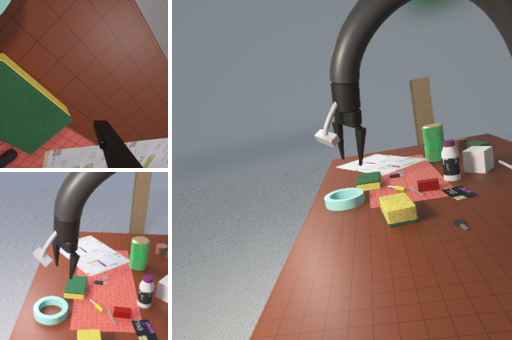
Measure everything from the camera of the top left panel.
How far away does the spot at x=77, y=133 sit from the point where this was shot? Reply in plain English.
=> Depth: 24.4 cm.
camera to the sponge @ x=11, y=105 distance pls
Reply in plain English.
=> Roughly 15.0 cm from the viewpoint.
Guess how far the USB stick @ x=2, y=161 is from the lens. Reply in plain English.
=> Maybe 20.4 cm.
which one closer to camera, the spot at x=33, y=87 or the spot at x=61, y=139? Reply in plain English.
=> Closer: the spot at x=33, y=87
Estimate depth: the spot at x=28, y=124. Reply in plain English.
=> I'd estimate 16.9 cm.
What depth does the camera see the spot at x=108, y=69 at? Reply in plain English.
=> Around 20.7 cm.
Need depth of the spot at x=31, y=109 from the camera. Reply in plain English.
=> That's 16.0 cm.
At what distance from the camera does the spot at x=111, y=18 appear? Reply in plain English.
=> It's 17.4 cm away.
